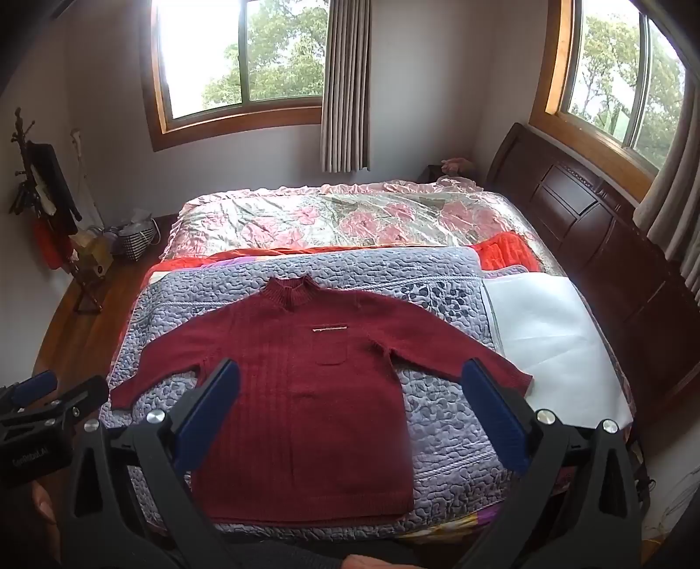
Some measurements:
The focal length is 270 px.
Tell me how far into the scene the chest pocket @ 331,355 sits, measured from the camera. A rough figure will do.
approximately 0.6 m
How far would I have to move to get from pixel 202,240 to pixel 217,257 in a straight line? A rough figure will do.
approximately 0.2 m
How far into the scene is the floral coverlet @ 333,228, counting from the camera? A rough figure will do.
approximately 1.3 m
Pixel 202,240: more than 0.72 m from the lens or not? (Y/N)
Y
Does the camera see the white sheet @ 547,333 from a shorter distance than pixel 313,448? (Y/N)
N
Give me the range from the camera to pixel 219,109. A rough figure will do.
approximately 1.5 m
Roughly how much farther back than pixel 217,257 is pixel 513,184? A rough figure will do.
approximately 0.3 m
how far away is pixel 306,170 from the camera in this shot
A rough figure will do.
approximately 2.0 m
